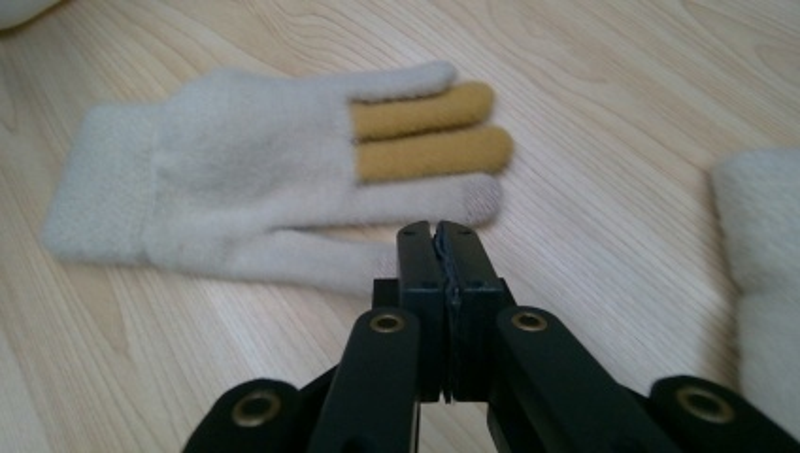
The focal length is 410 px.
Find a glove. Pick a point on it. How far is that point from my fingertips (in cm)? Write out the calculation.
Where the fingertips would meet: pixel (431, 250), depth ≈ 11.2 cm
Glove: pixel (210, 176), depth ≈ 17.1 cm
Forward = object depth - fingertip depth = 17.1 - 11.2 = 5.9 cm
Right of the fingertips ≈ -8.8 cm
Down from the fingertips ≈ -2.7 cm
Distance = sqrt(forward^2 + right^2 + down^2) = sqrt(5.9^2 + (-8.8)^2 + (-2.7)^2) = 10.9 cm
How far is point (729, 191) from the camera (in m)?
0.153
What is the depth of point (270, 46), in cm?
21.4
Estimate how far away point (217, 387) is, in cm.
15.6
